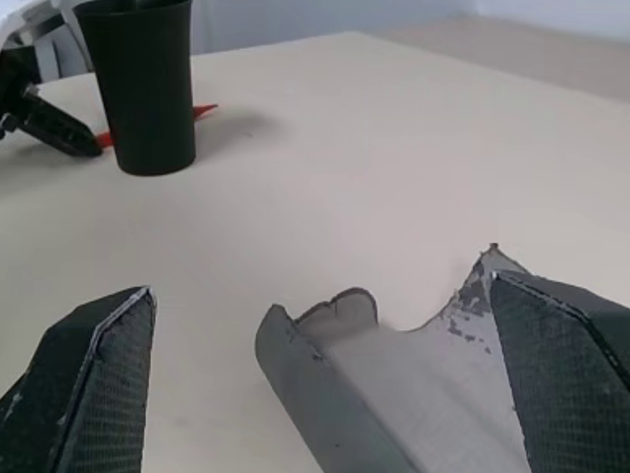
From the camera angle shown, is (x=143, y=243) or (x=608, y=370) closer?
(x=608, y=370)

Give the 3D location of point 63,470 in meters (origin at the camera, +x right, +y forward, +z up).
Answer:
(-0.024, 0.059, -0.023)

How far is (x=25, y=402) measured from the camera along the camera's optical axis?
2.53 inches

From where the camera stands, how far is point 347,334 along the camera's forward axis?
27.7 cm

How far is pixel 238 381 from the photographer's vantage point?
10.37 inches

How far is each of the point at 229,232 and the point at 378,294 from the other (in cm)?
10.8

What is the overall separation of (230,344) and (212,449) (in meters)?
0.062

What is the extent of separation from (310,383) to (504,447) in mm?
71

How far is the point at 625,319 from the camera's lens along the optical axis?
77 mm

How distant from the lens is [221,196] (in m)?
0.422

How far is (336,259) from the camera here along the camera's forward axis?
1.136ft

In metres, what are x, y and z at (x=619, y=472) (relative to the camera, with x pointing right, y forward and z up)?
(0.032, 0.070, -0.025)

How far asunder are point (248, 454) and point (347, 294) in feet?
0.253

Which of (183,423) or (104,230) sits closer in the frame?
(183,423)

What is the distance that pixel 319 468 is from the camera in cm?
22.4

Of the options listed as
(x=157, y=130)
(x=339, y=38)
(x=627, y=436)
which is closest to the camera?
(x=627, y=436)

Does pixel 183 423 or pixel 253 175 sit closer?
pixel 183 423

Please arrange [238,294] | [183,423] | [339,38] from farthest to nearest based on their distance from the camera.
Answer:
[339,38]
[238,294]
[183,423]

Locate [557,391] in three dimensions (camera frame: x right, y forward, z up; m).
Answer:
(0.031, 0.083, -0.020)

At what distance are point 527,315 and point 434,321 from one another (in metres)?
0.203

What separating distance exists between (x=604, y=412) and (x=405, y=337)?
209 millimetres

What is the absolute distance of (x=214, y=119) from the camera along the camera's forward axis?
0.558 m

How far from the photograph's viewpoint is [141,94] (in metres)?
0.425
